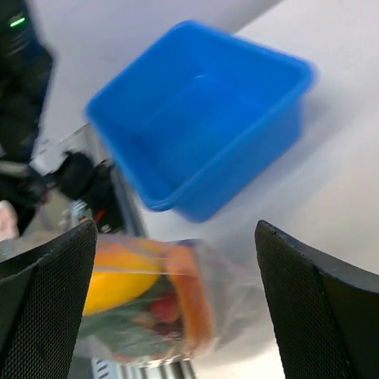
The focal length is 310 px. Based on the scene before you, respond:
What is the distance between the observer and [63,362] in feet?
0.315

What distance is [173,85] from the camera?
72.5cm

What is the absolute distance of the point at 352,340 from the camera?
0.223 feet

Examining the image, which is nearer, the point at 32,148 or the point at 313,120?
the point at 32,148

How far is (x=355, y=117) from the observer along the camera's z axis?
1.679ft

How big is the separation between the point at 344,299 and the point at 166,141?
2.011 feet

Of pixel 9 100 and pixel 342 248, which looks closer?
pixel 9 100

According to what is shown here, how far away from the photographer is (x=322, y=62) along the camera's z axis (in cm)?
60.4

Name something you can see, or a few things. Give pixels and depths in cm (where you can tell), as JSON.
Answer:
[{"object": "red tomato", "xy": [167, 307], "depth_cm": 29.4}, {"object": "orange wedge", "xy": [193, 304]}, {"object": "bag", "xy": [236, 292]}]

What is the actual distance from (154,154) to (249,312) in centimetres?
38.5

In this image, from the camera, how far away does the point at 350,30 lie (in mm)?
619

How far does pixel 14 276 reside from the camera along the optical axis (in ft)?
0.231

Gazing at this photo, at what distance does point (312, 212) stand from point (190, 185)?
19.0 centimetres

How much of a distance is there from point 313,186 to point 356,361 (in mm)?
445

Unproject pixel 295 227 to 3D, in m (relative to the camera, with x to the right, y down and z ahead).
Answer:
(0.156, 0.057, 0.461)

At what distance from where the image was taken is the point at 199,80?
0.728 metres

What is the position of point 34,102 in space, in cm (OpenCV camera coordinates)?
(-13.3, -7.5, 25.2)
